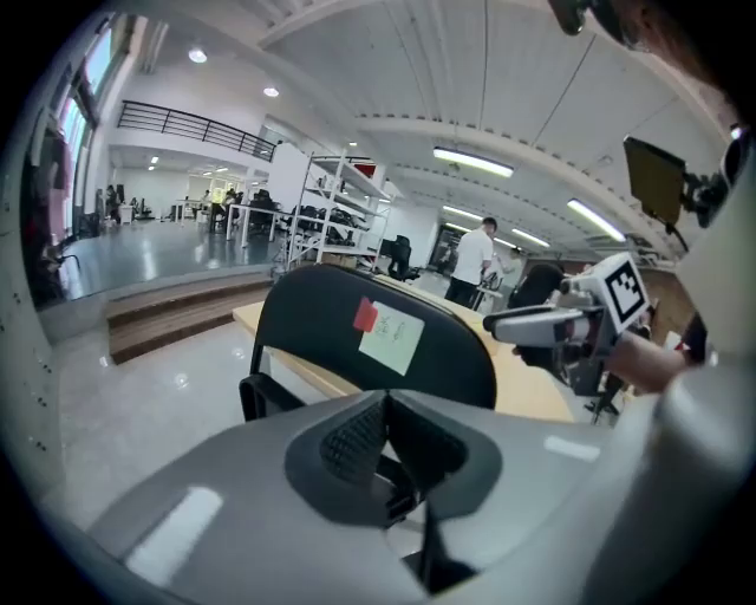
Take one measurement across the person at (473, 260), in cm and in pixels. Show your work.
Real span ≈ 42.2 cm
Edges: (457, 256), (491, 265)
Span in the image = √((491 − 457)² + (265 − 256)²) = 35 px
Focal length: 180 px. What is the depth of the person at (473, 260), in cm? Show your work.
Depth = focal length × real span / span in the image = 180 × 42.2 / 35 = 217.0 cm
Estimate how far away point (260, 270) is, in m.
2.041
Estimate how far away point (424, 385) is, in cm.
22.1
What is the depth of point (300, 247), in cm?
228.8
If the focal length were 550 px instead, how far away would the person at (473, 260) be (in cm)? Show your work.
Depth = focal length × real span / span in the image = 550 × 42.2 / 35 = 663.1 cm
